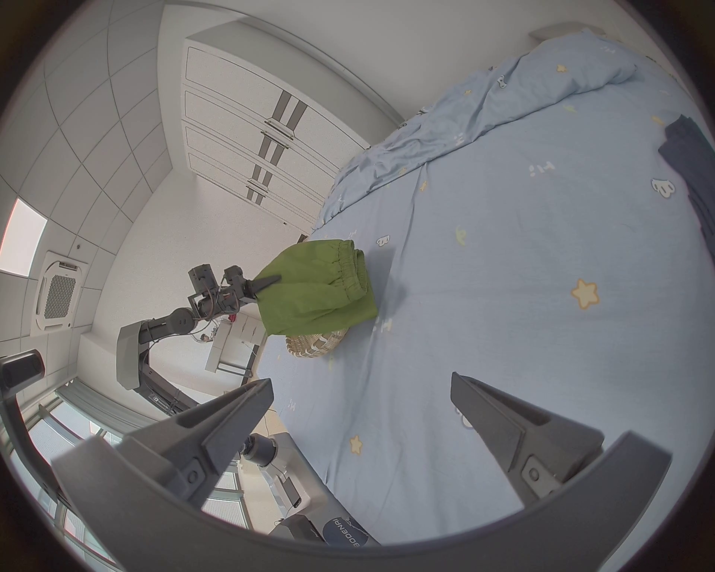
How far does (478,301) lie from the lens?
0.837ft

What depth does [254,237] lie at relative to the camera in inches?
114.22

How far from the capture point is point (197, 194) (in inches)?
98.23

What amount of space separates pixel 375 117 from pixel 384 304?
145.7 centimetres

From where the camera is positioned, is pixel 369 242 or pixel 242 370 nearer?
pixel 369 242

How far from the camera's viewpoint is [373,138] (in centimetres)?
108.4

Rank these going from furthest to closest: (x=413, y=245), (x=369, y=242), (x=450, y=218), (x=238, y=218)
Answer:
(x=238, y=218) → (x=369, y=242) → (x=413, y=245) → (x=450, y=218)

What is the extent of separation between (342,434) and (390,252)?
1.402 feet

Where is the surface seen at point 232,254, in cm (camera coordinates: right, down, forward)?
(-198.3, -51.0, 275.0)

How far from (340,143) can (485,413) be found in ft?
4.797

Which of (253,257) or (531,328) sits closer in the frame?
(531,328)

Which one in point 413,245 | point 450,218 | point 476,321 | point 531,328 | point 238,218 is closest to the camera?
point 531,328

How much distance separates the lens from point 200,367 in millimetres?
2440

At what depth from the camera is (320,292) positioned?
1.229ft

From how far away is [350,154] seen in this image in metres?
1.178

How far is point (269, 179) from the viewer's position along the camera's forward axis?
1.601m

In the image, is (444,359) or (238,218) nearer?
(444,359)

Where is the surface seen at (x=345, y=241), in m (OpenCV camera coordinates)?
(-0.027, -0.107, 0.449)

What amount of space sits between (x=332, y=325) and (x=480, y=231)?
13.26 inches

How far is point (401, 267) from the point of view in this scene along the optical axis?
0.422 metres

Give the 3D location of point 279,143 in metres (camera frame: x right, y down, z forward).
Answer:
(-0.575, -1.074, 1.182)

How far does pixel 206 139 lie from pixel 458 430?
2.332 meters

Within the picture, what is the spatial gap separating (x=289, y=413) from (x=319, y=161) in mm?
1554
